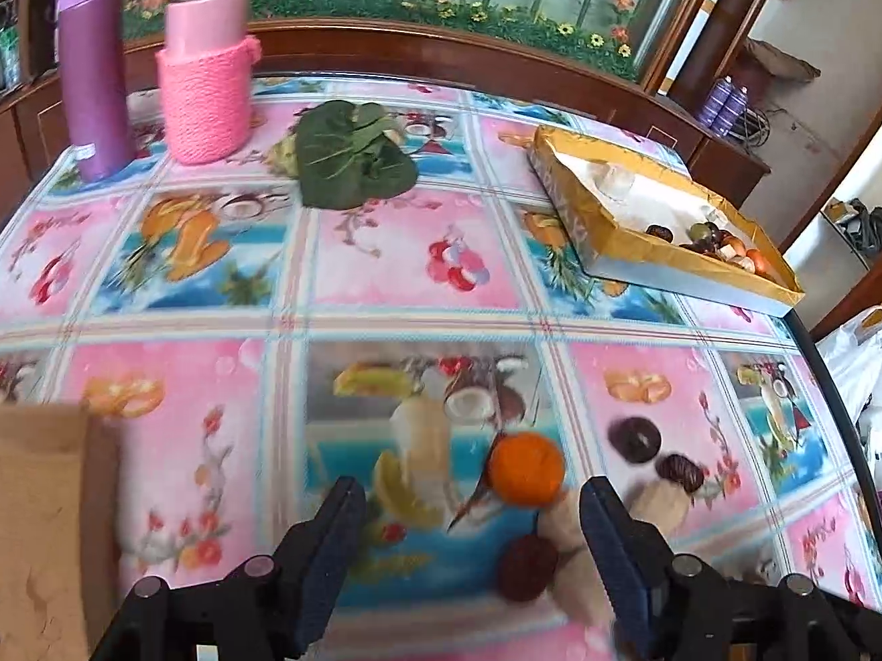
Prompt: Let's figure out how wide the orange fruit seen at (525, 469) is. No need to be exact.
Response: The real width of the orange fruit seen at (525, 469) is roughly 0.03 metres.

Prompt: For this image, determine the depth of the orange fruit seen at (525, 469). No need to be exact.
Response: The camera is separated from the orange fruit seen at (525, 469) by 0.17 metres.

